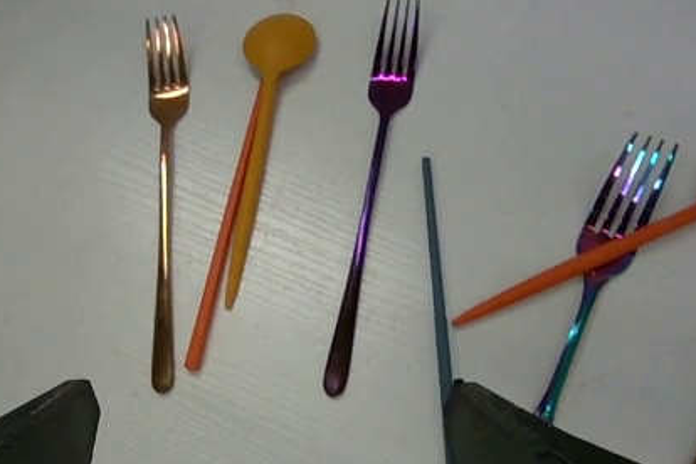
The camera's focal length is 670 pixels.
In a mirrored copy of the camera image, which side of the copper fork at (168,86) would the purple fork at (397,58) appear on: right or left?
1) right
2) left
2) left
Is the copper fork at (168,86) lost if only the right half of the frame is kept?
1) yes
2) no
1) yes
